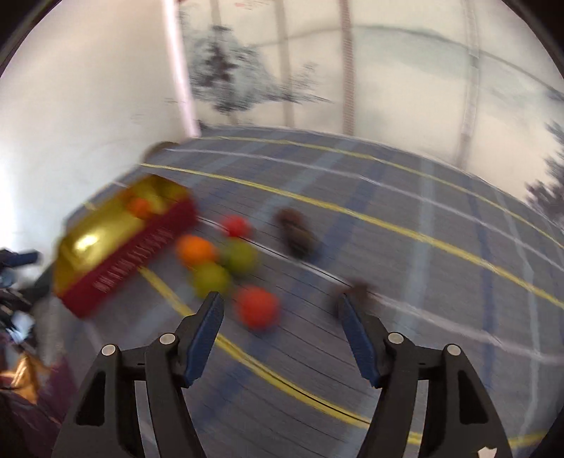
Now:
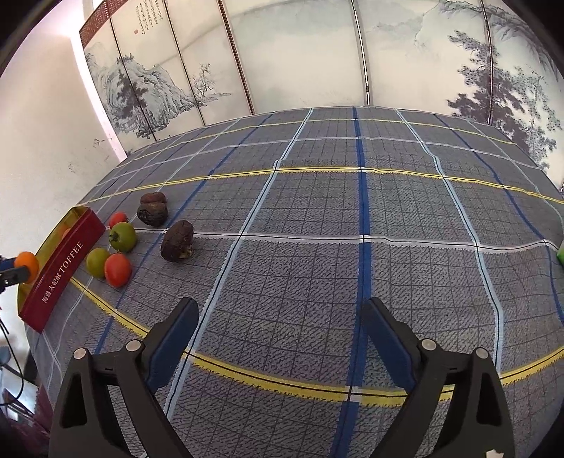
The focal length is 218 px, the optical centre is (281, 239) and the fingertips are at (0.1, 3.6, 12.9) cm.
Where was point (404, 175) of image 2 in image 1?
[512, 282]
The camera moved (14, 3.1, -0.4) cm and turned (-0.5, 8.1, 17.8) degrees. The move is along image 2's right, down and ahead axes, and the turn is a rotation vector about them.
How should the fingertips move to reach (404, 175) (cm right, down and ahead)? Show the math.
Same point in image 1: (512, 282)
Lens distortion: too large to triangulate
Depth by eye ~ 20.6 cm
Right of the camera ~ 13.7 cm
Down from the camera ~ -7.1 cm
Offset = (right, down, depth) - fingertips = (13.7, -7.1, 20.6) - (0.1, 3.6, 12.9) = (13.6, -10.7, 7.7) cm
Between the fingers? no
